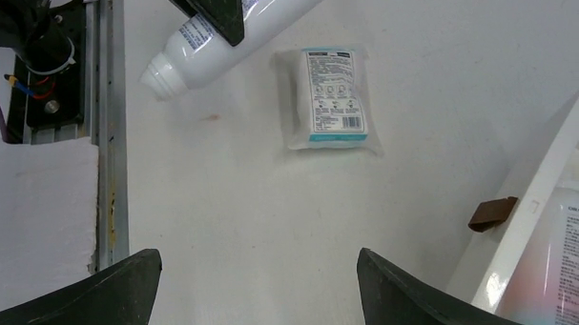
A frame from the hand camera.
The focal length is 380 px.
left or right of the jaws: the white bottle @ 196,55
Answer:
Left for the white bottle @ 196,55.
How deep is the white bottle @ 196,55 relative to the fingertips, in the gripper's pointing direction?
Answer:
The white bottle @ 196,55: 15.8 centimetres.
